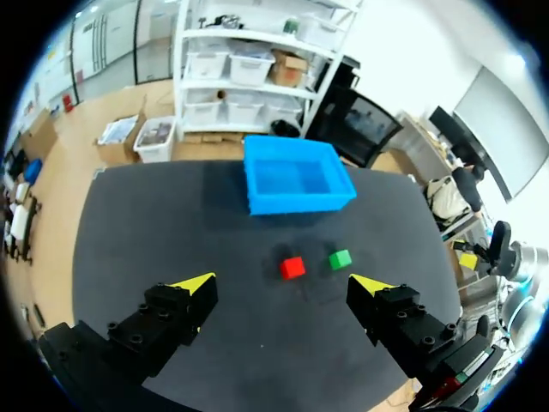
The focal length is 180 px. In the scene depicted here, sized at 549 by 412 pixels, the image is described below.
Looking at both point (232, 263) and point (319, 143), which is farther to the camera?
point (319, 143)

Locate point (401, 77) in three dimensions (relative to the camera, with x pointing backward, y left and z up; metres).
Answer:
(-1.487, -1.543, 1.719)

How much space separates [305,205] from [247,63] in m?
1.10

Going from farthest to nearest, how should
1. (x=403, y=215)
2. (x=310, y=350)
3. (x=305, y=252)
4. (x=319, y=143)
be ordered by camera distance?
(x=403, y=215) > (x=319, y=143) > (x=305, y=252) > (x=310, y=350)

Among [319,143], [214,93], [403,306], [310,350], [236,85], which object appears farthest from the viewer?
[214,93]

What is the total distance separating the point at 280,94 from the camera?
1437 millimetres

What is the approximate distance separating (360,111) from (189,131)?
1359 millimetres

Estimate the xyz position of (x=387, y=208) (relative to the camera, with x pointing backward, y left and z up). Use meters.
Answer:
(-0.503, -0.331, 0.006)

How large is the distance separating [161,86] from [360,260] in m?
3.13

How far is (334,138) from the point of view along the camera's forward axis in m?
1.18

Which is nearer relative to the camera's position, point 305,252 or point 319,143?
point 305,252

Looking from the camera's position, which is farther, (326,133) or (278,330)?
(326,133)

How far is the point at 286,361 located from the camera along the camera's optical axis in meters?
0.23

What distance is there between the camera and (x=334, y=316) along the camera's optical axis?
294 millimetres

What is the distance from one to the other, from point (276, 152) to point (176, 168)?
24.2 cm

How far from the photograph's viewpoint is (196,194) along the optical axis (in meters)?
0.34

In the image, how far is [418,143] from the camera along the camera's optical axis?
2361mm

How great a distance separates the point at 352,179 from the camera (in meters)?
0.52

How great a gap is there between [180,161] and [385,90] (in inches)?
98.42

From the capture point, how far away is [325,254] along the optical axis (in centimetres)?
35.8

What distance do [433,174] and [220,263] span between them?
127.68 inches

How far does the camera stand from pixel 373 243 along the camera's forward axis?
412 mm

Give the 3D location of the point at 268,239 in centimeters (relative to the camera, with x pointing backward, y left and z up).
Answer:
(-33.8, 2.5, -5.6)
